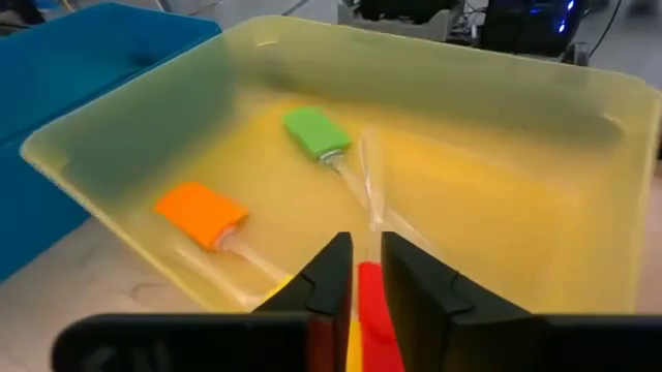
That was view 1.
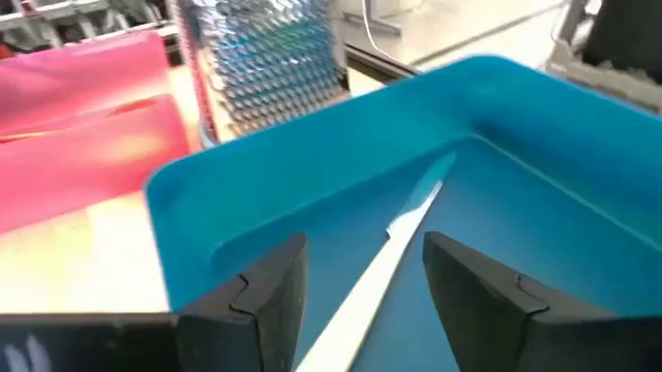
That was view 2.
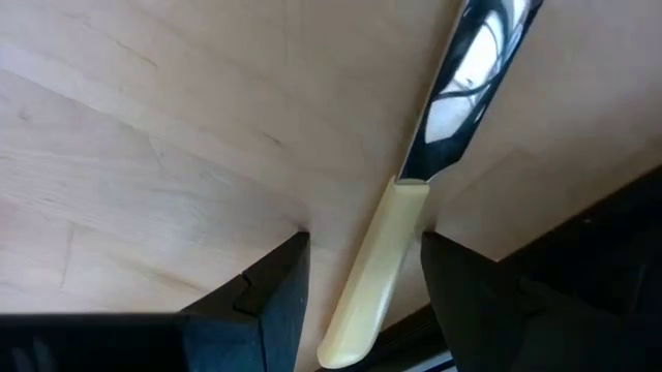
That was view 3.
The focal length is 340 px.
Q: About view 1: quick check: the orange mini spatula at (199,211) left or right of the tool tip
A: Left, as far as I can tell.
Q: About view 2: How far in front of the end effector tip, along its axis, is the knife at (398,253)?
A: 78 mm more.
